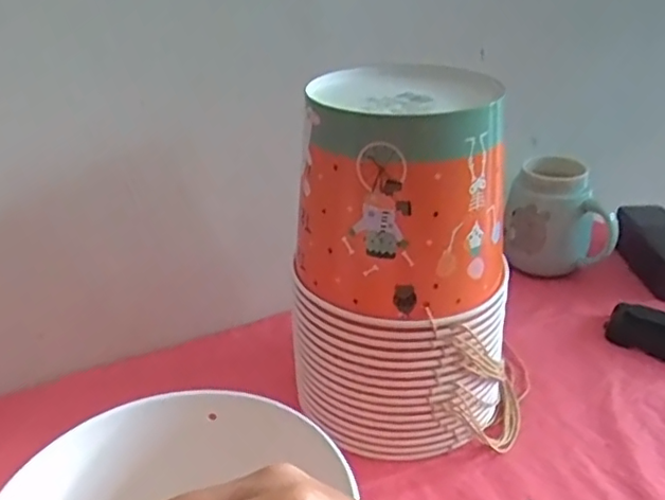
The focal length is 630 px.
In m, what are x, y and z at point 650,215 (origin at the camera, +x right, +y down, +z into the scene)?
(0.353, -0.038, 0.705)

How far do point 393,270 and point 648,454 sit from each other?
252 millimetres

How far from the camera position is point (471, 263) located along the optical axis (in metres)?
0.411

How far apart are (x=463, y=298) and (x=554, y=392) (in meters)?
0.179

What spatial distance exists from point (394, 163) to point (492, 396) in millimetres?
243

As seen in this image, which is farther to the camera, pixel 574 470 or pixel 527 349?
pixel 527 349

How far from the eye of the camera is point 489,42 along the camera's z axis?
2.006 feet

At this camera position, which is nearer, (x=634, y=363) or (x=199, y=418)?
(x=199, y=418)

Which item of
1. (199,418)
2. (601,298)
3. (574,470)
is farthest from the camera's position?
(601,298)

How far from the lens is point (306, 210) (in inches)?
16.81

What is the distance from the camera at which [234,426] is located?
1.177 feet

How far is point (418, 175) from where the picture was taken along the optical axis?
14.82 inches

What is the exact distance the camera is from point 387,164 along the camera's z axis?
376 mm

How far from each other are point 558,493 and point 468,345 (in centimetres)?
12.6

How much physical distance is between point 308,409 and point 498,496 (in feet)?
0.498

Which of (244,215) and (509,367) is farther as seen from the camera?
(244,215)

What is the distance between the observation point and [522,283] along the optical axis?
2.198 feet

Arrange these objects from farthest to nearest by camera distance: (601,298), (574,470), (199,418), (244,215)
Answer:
(244,215) > (601,298) > (574,470) > (199,418)

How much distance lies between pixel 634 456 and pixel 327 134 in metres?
0.330

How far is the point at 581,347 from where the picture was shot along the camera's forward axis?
59.0 cm

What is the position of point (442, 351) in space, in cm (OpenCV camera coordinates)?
(7.4, 6.8, 42.6)

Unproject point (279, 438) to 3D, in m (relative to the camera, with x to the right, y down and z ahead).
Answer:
(-0.031, 0.111, 0.373)

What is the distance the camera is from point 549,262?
2.229ft
